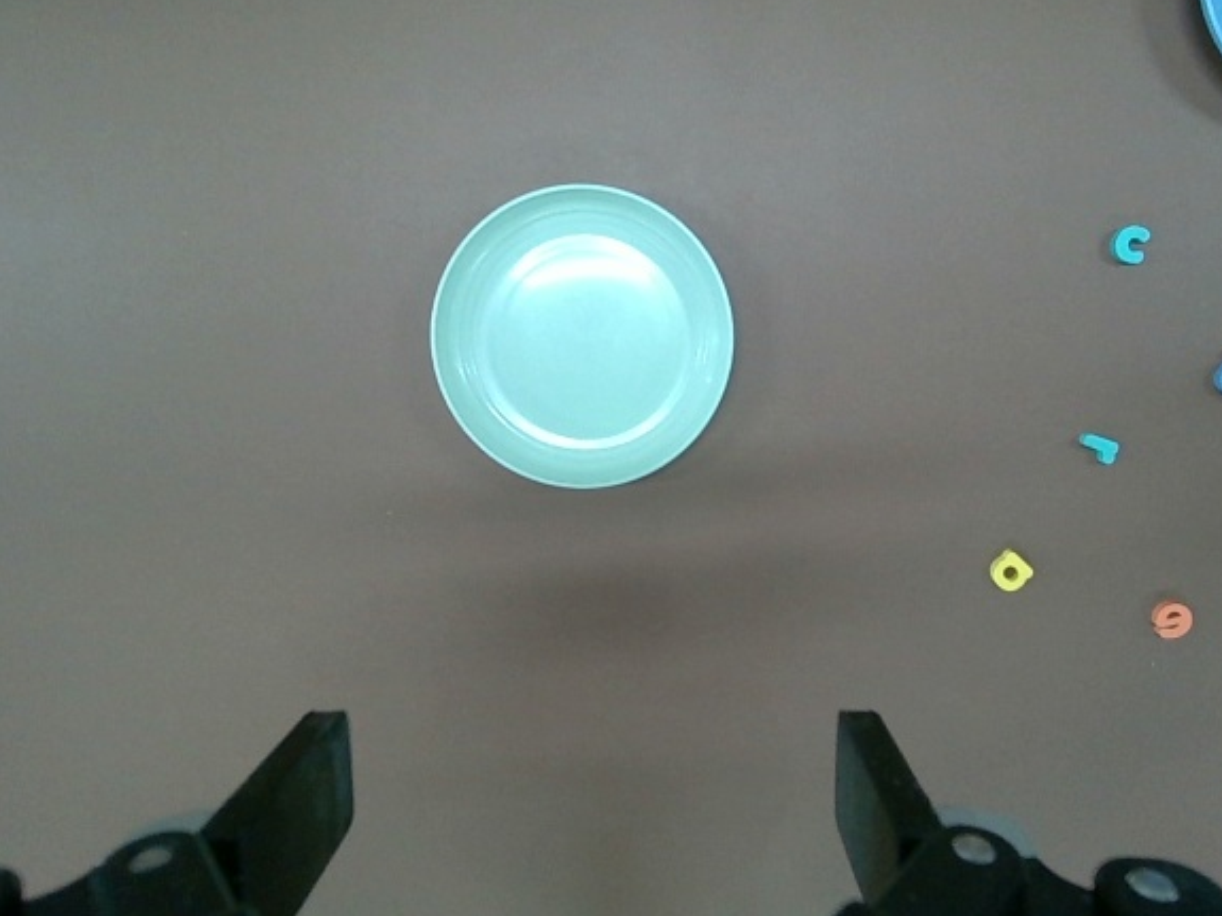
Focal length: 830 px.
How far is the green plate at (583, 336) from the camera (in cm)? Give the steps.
Real span: about 19.9 cm
Opposite edges: (582, 185), (582, 489)
Span in pixels = 489 - 185 = 304 px
Depth = focal length * real span / span in pixels = 830 * 19.9 / 304 = 54.3 cm
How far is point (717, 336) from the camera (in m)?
0.542
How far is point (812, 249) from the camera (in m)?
0.552
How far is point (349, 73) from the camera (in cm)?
53.7
